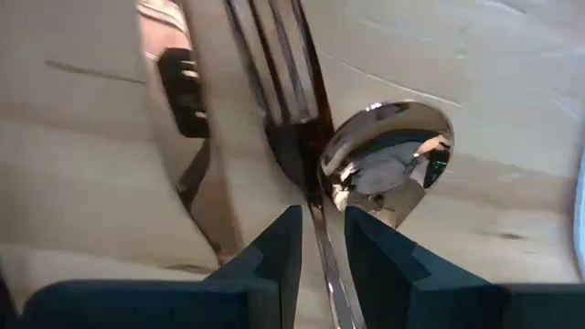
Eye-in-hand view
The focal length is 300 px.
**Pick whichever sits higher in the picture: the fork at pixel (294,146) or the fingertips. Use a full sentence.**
The fork at pixel (294,146) is higher in the picture.

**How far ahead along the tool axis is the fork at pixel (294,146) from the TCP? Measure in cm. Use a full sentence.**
Along where the gripper points, the separation between its tips and the fork at pixel (294,146) is 0.7 centimetres.

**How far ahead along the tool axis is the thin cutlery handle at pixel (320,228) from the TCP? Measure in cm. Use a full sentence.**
Along where the gripper points, the separation between its tips and the thin cutlery handle at pixel (320,228) is 1.4 centimetres.

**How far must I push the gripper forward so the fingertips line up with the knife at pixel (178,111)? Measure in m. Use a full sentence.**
The approach-axis offset between the TCP and the knife at pixel (178,111) is 0.005 metres.

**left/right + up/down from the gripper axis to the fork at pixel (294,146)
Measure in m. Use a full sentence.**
In the gripper's own frame, pointing the fingers straight at the fork at pixel (294,146) calls for a shift of 0.010 metres left and 0.026 metres up.

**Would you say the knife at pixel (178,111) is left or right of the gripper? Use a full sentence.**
The lateral correction needed for the knife at pixel (178,111) is to the left.

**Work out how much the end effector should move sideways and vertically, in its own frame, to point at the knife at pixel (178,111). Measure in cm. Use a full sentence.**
The alignment correction needed for the knife at pixel (178,111) in the end effector's frame is 5.0 centimetres left and 3.9 centimetres up.

